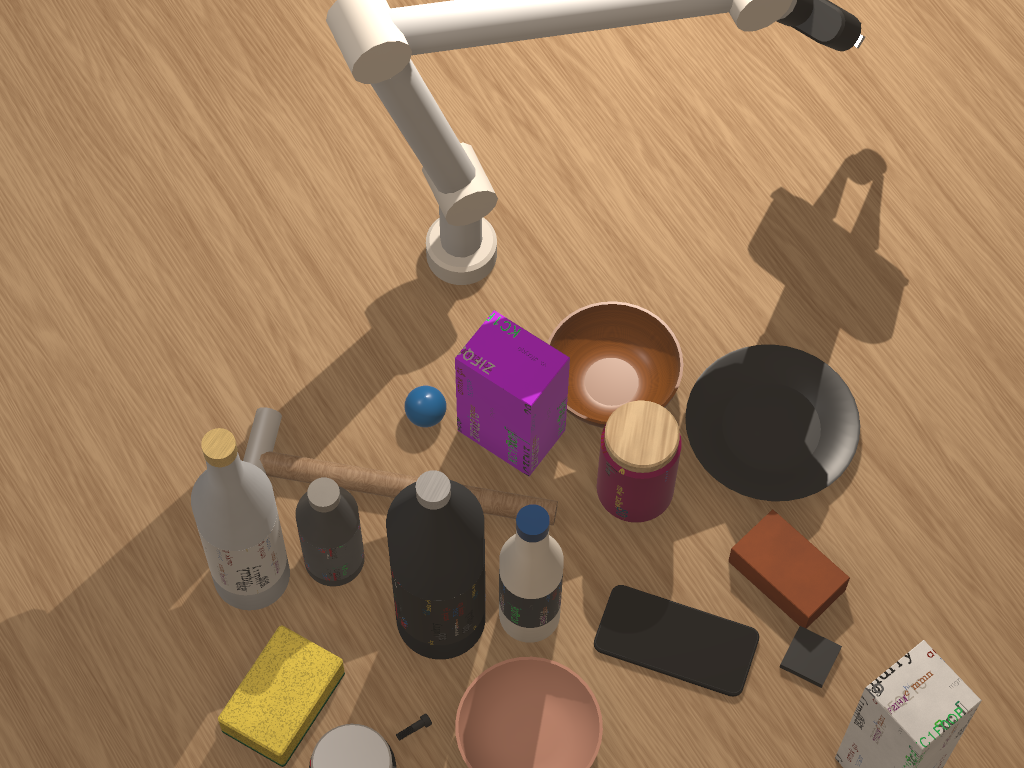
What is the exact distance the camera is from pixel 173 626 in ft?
7.298

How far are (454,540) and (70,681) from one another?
45.6cm

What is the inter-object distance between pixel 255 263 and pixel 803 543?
2.143 ft

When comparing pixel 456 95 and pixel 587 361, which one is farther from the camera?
pixel 456 95

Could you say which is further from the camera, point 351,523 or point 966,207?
point 966,207

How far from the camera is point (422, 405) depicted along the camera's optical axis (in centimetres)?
229.0

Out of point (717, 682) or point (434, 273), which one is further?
point (434, 273)

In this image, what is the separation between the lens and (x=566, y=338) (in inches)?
92.28

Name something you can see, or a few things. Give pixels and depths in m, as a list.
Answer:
- plate [772, 422]: 2.325 m
- bolt [415, 727]: 2.169 m

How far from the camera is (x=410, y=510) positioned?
1983 millimetres

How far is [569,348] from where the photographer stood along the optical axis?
2.348 metres

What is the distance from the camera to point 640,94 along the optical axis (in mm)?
2512

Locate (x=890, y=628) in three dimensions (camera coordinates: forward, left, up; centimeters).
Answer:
(222.8, -37.2, -24.0)

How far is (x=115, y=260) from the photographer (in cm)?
241.2

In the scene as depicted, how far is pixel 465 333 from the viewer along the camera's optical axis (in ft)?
7.790

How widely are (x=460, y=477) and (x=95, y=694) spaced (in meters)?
0.420

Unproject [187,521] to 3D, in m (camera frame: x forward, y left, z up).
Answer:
(2.275, 0.325, -0.138)

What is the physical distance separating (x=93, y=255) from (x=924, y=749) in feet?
3.363
